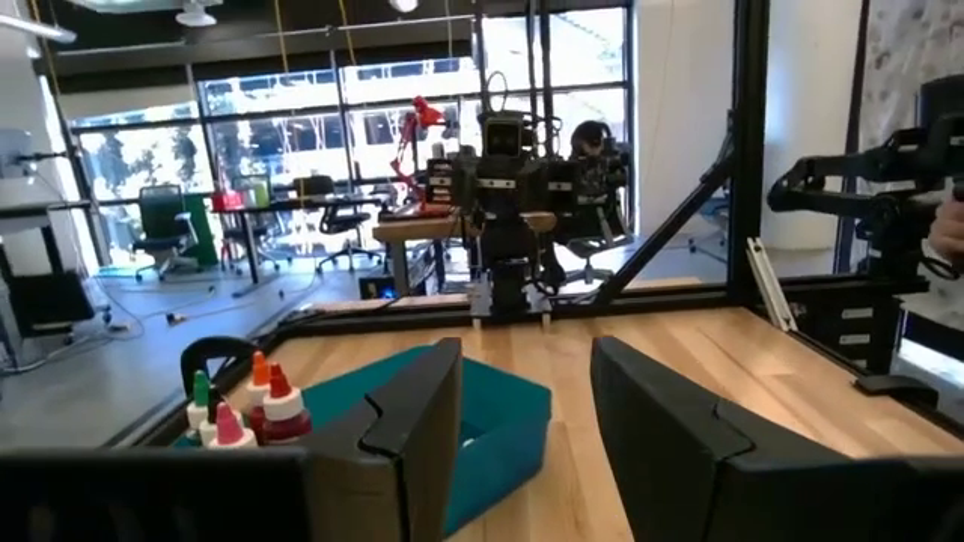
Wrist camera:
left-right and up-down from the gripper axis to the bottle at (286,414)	left 0.156 metres / down 0.161 metres
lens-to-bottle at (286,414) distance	0.355 metres
